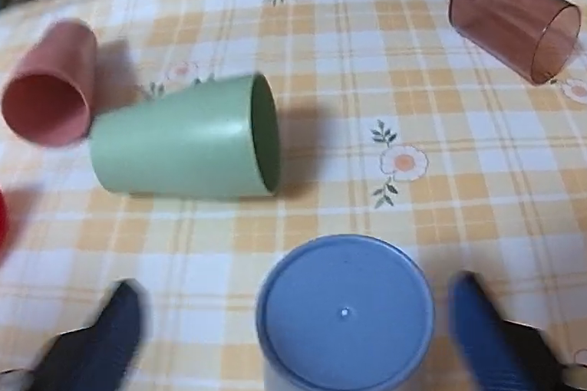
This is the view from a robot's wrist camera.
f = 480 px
A crop window is centered on the pink cup at column 47, row 91. To re-center it on the brown cup at column 524, row 25, which way should it slide, right or left?
A. left
B. right
=> B. right
With focus locked on the blue cup at column 345, row 306, does the brown cup at column 524, row 25 sit behind the focus or in front of the focus?
A. behind the focus
B. in front of the focus
=> A. behind the focus
Suppose the camera were aimed squarely at the green cup at column 205, row 139. Which way, right or left, should it pan to center the blue cup at column 345, row 306?
A. left
B. right
=> B. right
If the image is rotated 180 degrees, which side of the green cup at column 205, row 139 does the blue cup at column 345, row 306 end up on: right or left?
A. right
B. left
=> B. left
To drag the pink cup at column 47, row 91 toward the middle of the image, which side of it do you hold, left or right?
A. left
B. right
=> B. right
If this image were a map with north pointing up, which of the green cup at column 205, row 139 or the blue cup at column 345, row 306 would lie further north?
A. the blue cup
B. the green cup
=> B. the green cup
